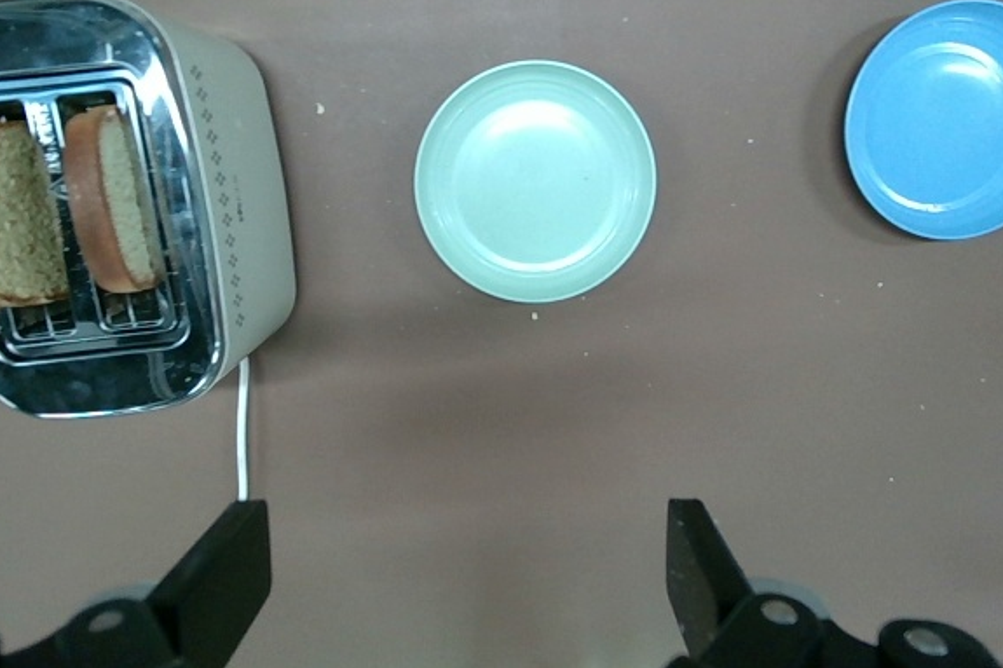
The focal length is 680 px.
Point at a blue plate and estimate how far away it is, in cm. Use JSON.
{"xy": [955, 128], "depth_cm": 57.3}
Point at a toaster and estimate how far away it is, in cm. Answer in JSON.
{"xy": [44, 54], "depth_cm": 37.3}
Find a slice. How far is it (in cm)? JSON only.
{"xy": [6, 232], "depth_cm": 37.9}
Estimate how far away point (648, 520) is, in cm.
63.5
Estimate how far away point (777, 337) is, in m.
0.609
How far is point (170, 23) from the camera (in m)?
0.408
